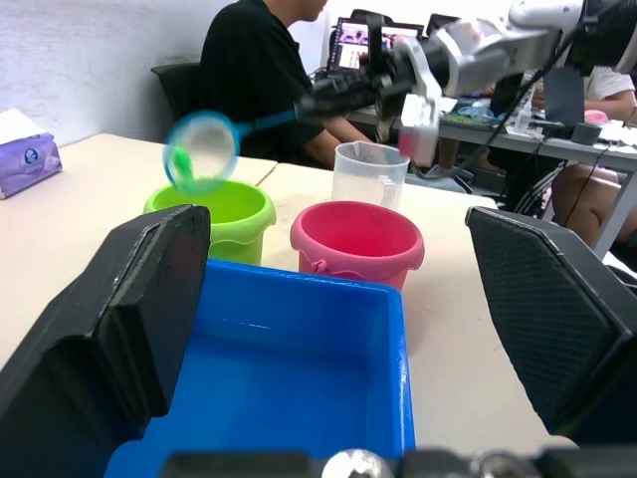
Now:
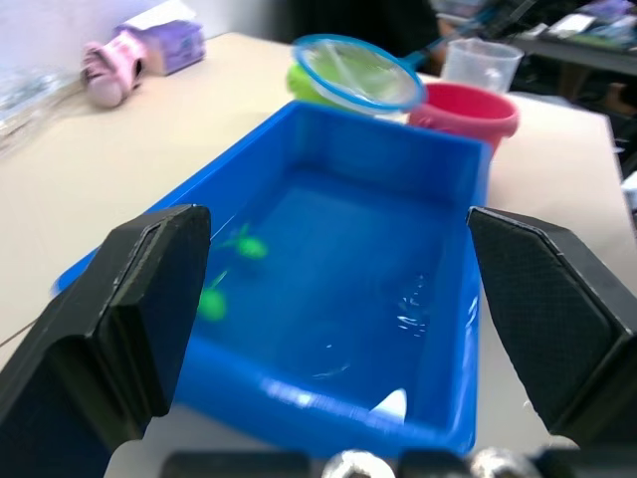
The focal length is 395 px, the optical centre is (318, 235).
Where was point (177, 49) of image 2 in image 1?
[20, 165]
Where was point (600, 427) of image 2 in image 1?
on the gripper
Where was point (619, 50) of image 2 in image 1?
[487, 128]
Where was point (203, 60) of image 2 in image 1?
[61, 172]
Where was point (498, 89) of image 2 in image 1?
[392, 194]
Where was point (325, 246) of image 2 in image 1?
hidden
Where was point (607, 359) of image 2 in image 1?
on the gripper
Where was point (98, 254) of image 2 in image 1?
on the gripper
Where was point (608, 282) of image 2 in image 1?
on the gripper
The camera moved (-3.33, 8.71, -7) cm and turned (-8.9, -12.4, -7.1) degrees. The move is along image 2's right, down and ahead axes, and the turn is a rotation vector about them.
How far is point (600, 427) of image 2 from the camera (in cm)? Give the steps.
Match in image 1: it moves with the camera, so can't triangulate
Depth by eye: about 6.1 cm
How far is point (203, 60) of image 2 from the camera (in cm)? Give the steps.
Match in image 1: (61, 172)
Lens distortion: small
Without the rotation = (61, 172) rotated by (8.9, 12.4, 7.1) degrees = (174, 92)
Shift in y = 92 - 60 = 32 px
Pixels from centre = 92 - 235 = -143 px
Depth = (focal length * move down - pixels from centre * move ahead) / shift = (395 * 8.71 - (-143) * (-7)) / 32 = (3440.45 - 1001) / 32 = 2439.45 / 32 = 76.2 cm
